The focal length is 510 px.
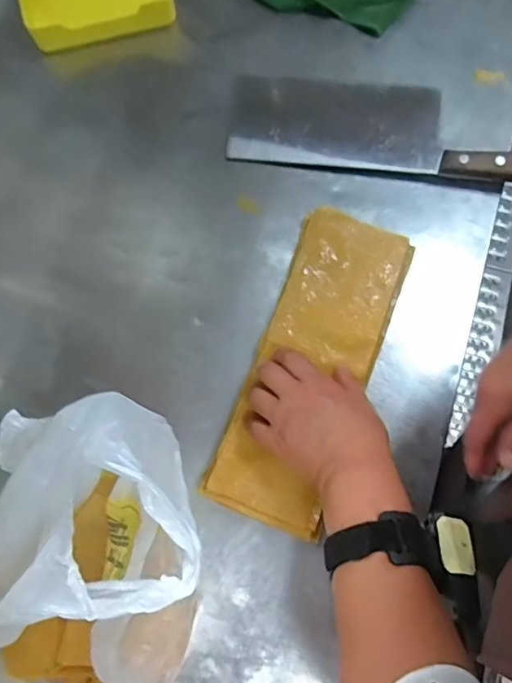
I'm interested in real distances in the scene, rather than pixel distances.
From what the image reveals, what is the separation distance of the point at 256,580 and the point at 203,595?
4.7 centimetres

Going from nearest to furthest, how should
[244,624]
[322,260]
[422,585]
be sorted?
[422,585] → [244,624] → [322,260]

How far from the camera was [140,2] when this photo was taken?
60.8 cm

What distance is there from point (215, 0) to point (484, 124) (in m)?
0.36

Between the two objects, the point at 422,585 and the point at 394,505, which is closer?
the point at 422,585

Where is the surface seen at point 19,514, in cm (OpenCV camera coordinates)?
(-13.6, 10.0, 30.3)

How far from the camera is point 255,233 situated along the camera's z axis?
0.54m

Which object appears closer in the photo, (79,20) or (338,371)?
(338,371)

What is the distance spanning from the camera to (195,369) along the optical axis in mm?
507

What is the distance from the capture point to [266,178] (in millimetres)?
555

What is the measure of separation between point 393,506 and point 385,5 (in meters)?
0.59

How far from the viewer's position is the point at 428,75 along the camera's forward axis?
580mm

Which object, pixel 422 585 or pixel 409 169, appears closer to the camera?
pixel 422 585

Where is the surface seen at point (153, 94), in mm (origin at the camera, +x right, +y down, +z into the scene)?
(-120, -291, 615)

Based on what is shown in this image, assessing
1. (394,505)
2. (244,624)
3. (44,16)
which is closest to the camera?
(394,505)

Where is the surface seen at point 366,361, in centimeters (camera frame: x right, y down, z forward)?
(10.5, 1.9, 48.1)

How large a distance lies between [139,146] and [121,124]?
0.131ft

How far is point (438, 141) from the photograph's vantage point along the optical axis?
21.98 inches

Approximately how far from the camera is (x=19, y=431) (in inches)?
15.64

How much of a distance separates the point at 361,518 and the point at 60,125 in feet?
1.71

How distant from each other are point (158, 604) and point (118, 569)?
0.11 metres

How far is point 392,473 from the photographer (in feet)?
1.19

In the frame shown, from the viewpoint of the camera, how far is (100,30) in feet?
2.00
